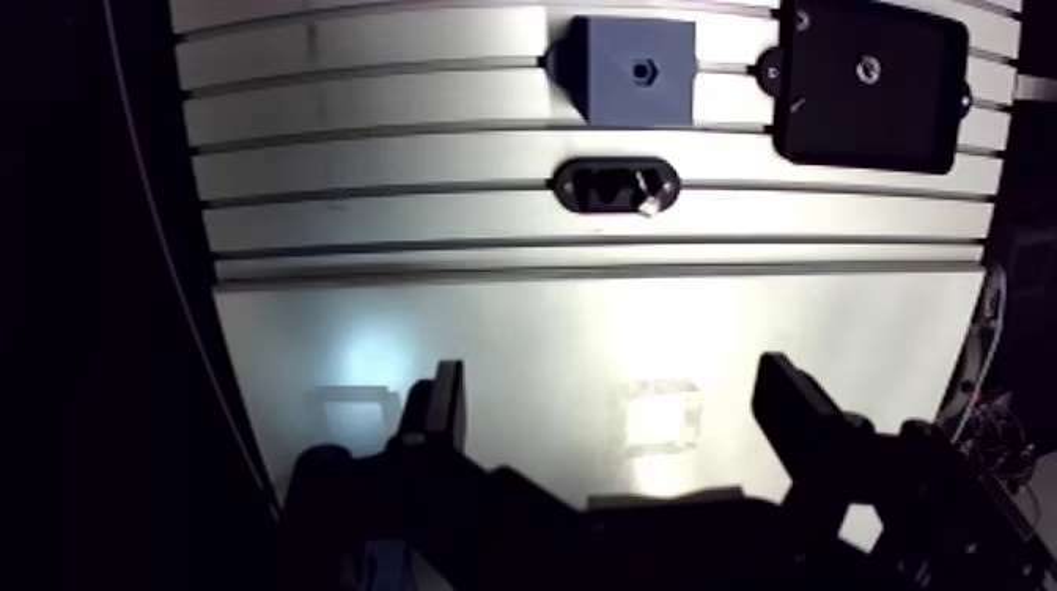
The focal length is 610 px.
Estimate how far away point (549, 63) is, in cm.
42.8
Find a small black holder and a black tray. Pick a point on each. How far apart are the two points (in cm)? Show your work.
Small black holder: pixel (598, 186), depth ≈ 47.5 cm
Black tray: pixel (897, 117), depth ≈ 44.8 cm
Gap across the image ≈ 29.4 cm
Depth gap = 47.5 - 44.8 = 2.7 cm
Straight-line distance = sqrt(gap across the image^2 + depth gap^2) = sqrt(29.4^2 + 2.7^2) = 29.5 cm
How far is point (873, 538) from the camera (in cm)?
70.0
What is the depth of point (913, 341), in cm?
54.7
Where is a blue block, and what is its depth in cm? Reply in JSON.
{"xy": [606, 96], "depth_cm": 38.4}
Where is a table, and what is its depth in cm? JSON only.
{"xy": [395, 156], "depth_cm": 47.1}
